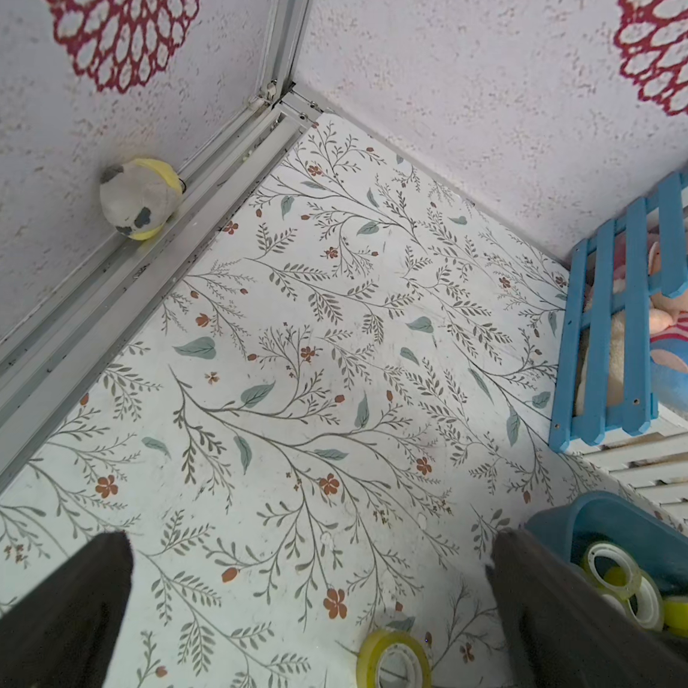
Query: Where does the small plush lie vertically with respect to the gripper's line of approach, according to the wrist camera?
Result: 2.2 cm up.
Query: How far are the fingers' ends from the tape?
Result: 23.9 cm.
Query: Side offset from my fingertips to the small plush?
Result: 15.6 cm to the left.
